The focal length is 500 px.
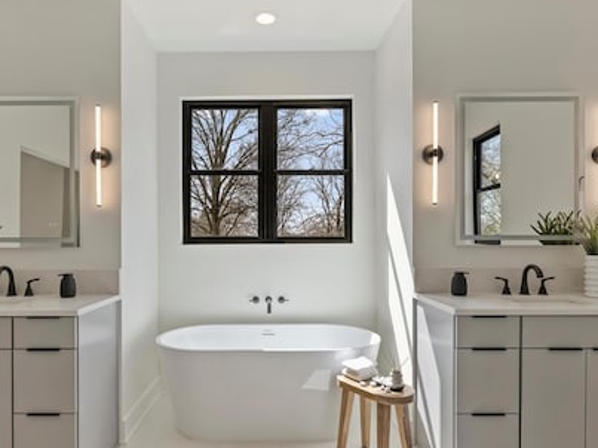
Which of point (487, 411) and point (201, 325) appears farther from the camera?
point (201, 325)

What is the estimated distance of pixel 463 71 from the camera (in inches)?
120

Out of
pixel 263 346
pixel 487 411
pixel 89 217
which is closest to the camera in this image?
pixel 487 411

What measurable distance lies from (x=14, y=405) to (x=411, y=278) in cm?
220

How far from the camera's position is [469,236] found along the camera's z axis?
2.99m

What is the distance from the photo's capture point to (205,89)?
13.0 ft

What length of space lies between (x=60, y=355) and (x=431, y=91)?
8.08ft

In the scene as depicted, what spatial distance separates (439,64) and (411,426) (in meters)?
2.15

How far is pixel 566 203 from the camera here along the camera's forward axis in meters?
3.05

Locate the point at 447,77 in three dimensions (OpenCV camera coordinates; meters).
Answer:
(0.86, -0.85, 3.04)

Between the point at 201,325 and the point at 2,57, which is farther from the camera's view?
the point at 201,325

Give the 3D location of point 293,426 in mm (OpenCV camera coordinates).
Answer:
(-38, 1207, 2951)

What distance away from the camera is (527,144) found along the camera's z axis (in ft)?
10.0

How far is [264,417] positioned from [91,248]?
144 cm

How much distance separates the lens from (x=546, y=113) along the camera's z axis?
3056 mm

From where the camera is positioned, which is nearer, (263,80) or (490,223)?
(490,223)

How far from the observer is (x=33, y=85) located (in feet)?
9.69

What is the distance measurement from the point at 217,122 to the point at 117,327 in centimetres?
192

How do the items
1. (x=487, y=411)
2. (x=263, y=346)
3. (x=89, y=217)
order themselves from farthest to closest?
(x=263, y=346), (x=89, y=217), (x=487, y=411)

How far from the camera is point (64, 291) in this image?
2.69 meters

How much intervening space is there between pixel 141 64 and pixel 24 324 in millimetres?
1993

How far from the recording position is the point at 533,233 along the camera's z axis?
3.02 meters

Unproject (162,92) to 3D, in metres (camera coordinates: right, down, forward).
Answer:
(-1.08, -1.03, 3.97)
